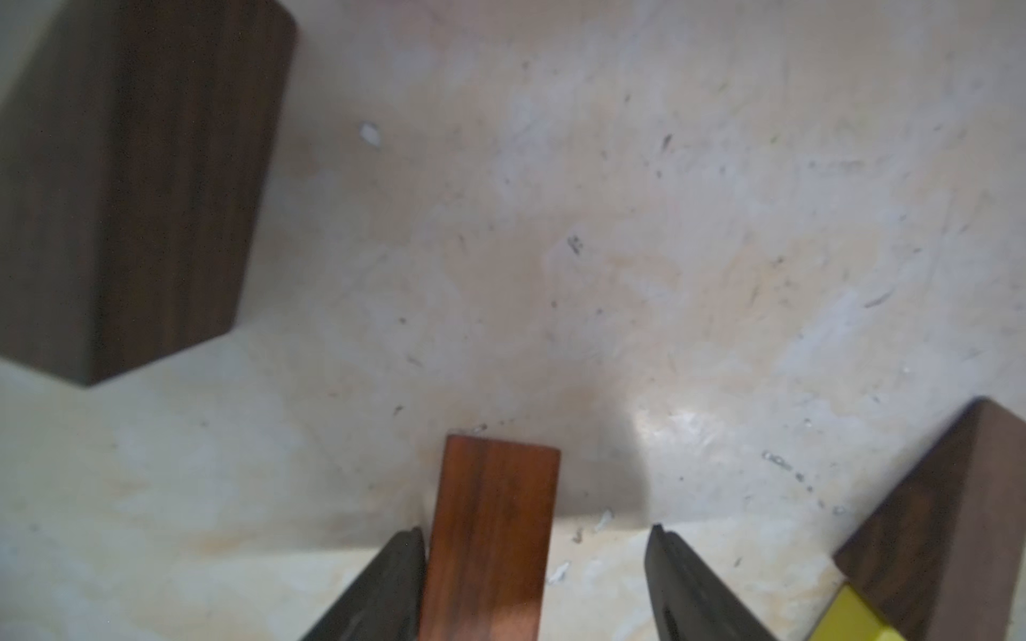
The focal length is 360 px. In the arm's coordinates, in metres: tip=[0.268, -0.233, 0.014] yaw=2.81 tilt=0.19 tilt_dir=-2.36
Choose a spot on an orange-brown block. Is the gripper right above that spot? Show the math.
Orange-brown block: at (492, 544)
Where the gripper would land: (525, 542)
Offset right in the image ≈ -0.008 m
Offset up in the image ≈ 0.007 m
Image right, in the arm's axes = (cos(yaw), sin(yaw)) = (cos(2.81), sin(2.81)) = (-0.946, 0.326)
Image up, in the arm's axes = (-sin(yaw), cos(yaw)) = (-0.326, -0.946)
Move = offset right × image right + offset up × image up = -0.008 × (-0.946, 0.326) + 0.007 × (-0.326, -0.946) = (0.005, -0.009) m
New position = tip + move = (0.268, -0.233) + (0.005, -0.009) = (0.273, -0.242) m
Distance to move = √(0.005² + (-0.009)²) = 0.010 m
Lined up (within 0.02 m)? 0.010 < 0.02, so yes
